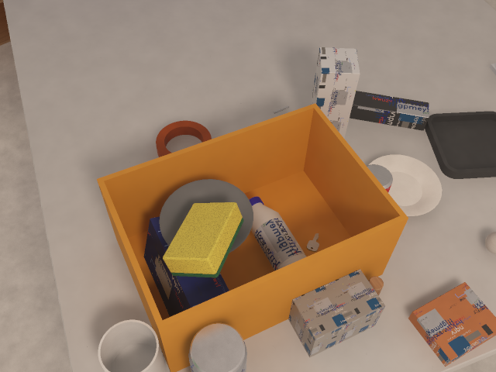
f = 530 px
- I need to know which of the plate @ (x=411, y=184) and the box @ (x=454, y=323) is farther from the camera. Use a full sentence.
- Of the plate @ (x=411, y=184) and the box @ (x=454, y=323), the one with the larger depth is the plate.
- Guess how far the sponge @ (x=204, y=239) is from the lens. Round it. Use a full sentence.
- The distance between the lens and the sponge @ (x=204, y=239) is 72 centimetres.
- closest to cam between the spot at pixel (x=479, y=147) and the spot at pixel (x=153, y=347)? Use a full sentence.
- Comparing the spot at pixel (x=479, y=147) with the spot at pixel (x=153, y=347), the nearer to the camera is the spot at pixel (x=153, y=347).
